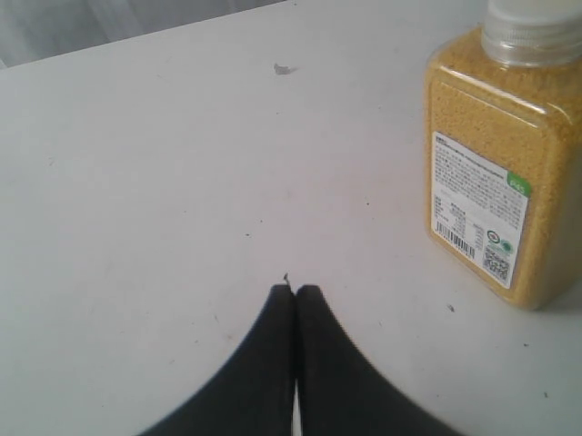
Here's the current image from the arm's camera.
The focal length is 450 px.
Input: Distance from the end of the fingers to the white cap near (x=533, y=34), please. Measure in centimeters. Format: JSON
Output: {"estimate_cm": 13.1}
